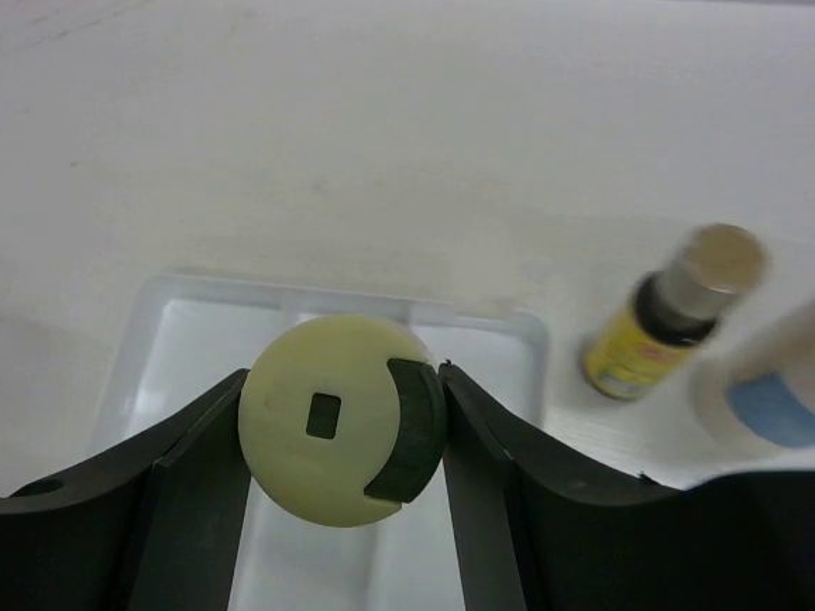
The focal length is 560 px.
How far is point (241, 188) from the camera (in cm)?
42.7
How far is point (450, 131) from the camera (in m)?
0.415
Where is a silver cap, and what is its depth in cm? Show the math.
Pixel: (719, 265)
Edge pixels: (684, 244), (737, 298)
Size in pixels = √((737 - 684)² + (298 - 244)²) = 76 px
Physical size ≈ 2.5 cm
Distance from the camera = focal length · physical size / size in pixels = 560 · 2.5 / 76 = 18.4 cm
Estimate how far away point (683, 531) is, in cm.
3.9
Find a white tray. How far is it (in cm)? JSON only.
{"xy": [378, 583], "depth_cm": 31.1}
